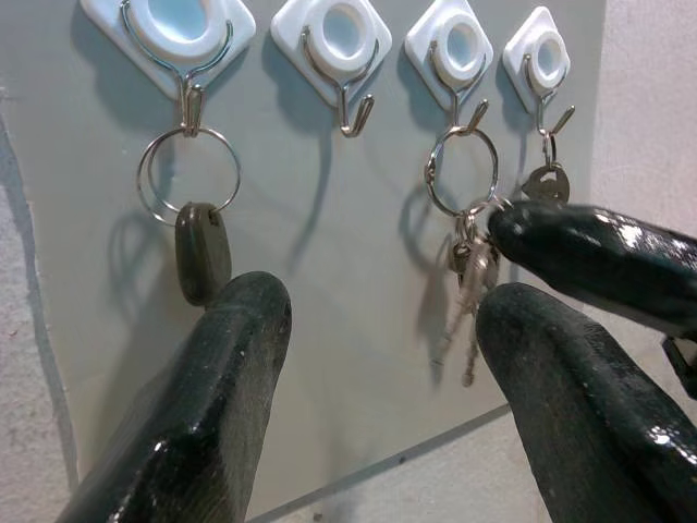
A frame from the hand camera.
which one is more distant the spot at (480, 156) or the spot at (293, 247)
the spot at (480, 156)
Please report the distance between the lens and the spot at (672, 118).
0.336 meters
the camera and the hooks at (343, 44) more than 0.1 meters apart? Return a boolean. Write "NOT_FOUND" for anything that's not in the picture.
true
